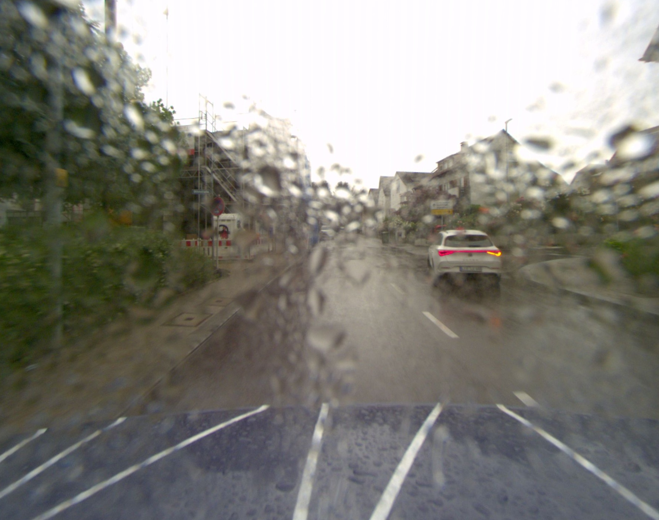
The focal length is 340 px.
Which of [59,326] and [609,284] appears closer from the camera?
[59,326]

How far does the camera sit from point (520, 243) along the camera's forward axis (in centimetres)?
2240

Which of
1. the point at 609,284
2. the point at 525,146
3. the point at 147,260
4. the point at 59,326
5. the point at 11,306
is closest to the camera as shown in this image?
the point at 11,306

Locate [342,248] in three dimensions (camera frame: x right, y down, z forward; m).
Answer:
(0.95, -0.89, 25.07)

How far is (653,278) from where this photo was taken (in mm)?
7175

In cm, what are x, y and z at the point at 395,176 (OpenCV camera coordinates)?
(1077, -1366, 5437)

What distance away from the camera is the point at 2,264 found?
3542 mm

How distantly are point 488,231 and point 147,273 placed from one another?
21.8 m

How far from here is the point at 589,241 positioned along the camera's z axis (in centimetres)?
2303

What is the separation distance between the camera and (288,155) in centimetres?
1991

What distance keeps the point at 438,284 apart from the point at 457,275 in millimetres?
502

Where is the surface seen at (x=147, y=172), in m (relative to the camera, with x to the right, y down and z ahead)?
(-5.09, -2.46, 9.29)

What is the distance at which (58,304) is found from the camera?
4.16m

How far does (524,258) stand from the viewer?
73.8 feet

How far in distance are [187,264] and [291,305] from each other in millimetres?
2728

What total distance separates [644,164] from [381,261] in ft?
96.4

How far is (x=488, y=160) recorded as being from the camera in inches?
1334

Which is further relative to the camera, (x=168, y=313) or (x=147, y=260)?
(x=168, y=313)

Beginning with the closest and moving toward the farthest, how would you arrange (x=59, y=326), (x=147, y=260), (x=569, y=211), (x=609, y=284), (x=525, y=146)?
(x=59, y=326), (x=147, y=260), (x=609, y=284), (x=569, y=211), (x=525, y=146)

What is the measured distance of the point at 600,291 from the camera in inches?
310

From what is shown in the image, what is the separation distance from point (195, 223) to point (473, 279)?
56.2ft

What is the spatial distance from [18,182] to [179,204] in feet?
41.3

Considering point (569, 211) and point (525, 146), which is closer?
point (569, 211)
